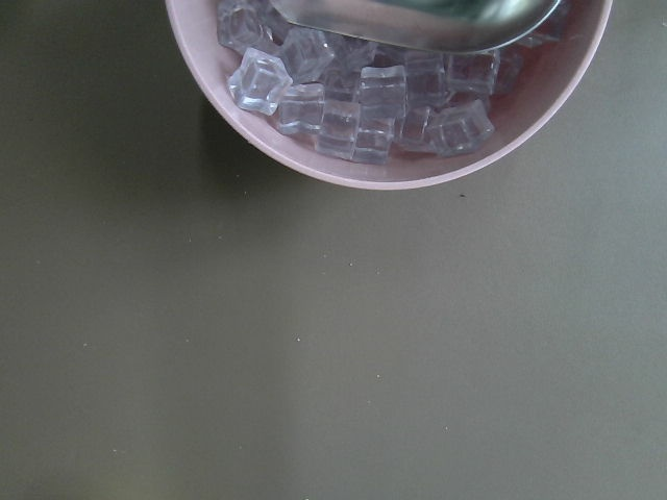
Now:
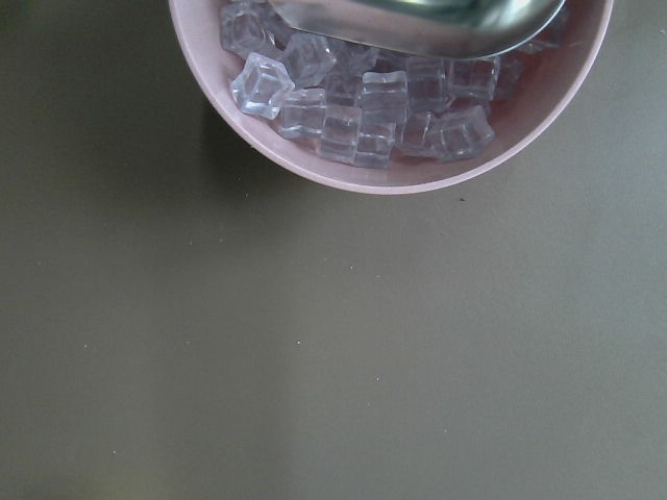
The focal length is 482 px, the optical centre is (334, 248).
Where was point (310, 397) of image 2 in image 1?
[310, 395]
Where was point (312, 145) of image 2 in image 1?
[310, 141]
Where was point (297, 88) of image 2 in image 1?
[295, 83]
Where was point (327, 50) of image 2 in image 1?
[325, 45]
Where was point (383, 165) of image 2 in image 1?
[382, 160]
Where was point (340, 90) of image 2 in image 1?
[338, 85]
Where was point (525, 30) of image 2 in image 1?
[525, 23]
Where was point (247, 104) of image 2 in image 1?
[244, 100]
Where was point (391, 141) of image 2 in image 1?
[390, 136]
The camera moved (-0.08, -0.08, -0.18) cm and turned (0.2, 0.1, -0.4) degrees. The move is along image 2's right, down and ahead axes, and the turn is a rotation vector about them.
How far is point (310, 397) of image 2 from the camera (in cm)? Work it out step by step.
Same point in image 1: (310, 395)
Lens distortion: small
With the camera's turn undone = (310, 395) rotated by (-0.2, -0.1, 0.4) degrees = (308, 397)
Parallax in x = 308 − 310 = -2 px, too small to triangulate
Depth by eye ≈ 33.4 cm
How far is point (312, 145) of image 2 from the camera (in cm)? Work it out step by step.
Same point in image 1: (310, 141)
Lens distortion: small
With the camera's turn undone = (310, 141) rotated by (-0.2, -0.1, 0.4) degrees = (310, 143)
Parallax in x = 310 − 312 = -2 px, too small to triangulate
Depth by eye ≈ 27.2 cm
